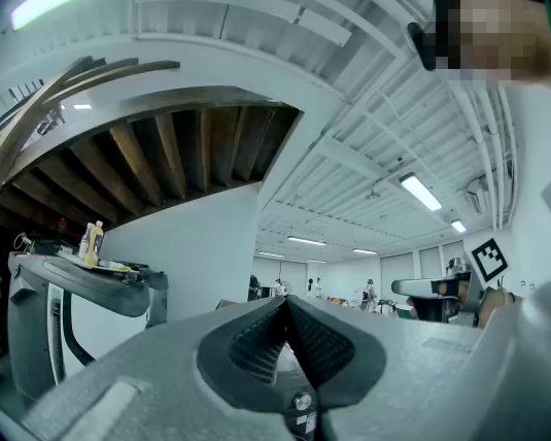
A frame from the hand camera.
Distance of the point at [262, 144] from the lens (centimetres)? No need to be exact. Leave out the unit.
165

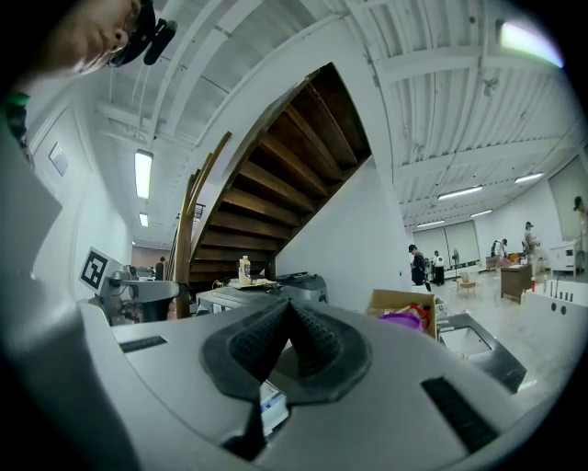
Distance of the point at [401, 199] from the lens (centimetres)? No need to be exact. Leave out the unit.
308

